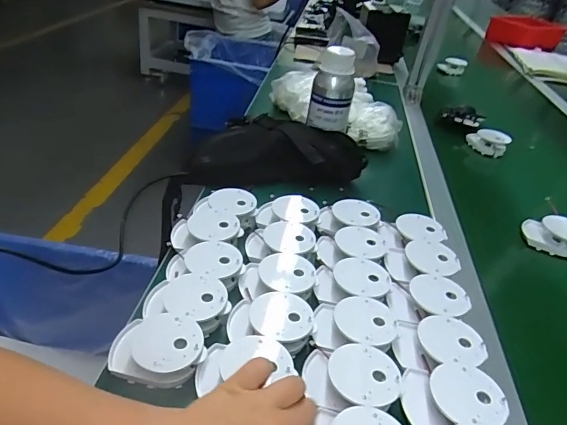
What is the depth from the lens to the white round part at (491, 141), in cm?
90.0
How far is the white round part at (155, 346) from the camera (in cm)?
39.9
